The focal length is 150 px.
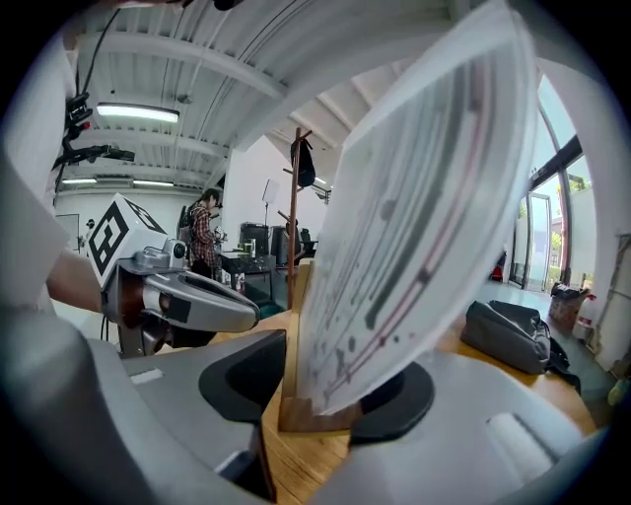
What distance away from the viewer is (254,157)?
103.24 inches

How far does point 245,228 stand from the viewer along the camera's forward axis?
2.754 metres

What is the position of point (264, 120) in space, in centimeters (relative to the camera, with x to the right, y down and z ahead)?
(-65.6, -178.7, 151.1)

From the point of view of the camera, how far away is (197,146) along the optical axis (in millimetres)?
1994

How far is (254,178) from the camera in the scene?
2.739 metres

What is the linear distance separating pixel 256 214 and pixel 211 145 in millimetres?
1688

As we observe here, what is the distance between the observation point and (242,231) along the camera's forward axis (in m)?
2.716

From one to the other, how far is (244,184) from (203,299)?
122.04 inches

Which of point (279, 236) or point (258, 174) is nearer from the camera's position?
point (258, 174)

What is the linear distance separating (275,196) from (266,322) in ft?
8.238

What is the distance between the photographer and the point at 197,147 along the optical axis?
2002 millimetres

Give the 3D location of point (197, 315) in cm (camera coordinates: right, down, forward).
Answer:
(-9.7, 4.8, 10.1)

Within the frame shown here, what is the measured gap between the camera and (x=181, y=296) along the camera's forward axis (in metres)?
0.094

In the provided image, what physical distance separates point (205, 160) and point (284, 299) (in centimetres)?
369.1

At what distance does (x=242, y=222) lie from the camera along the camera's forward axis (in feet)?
8.837

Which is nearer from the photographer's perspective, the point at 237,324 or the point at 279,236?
the point at 237,324

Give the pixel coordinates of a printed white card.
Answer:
[424,217]
